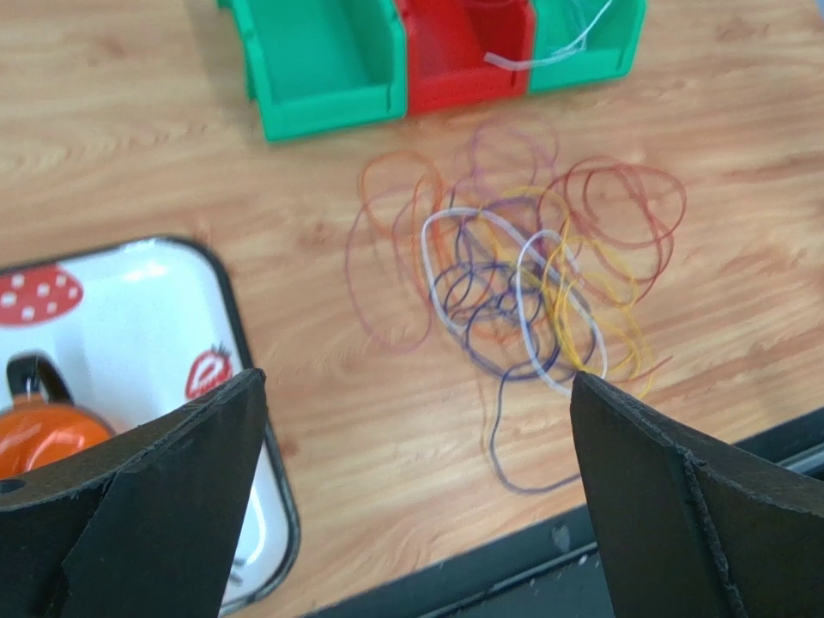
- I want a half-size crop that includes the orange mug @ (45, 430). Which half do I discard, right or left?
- Right
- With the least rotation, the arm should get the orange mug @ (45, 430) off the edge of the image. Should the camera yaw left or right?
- Right
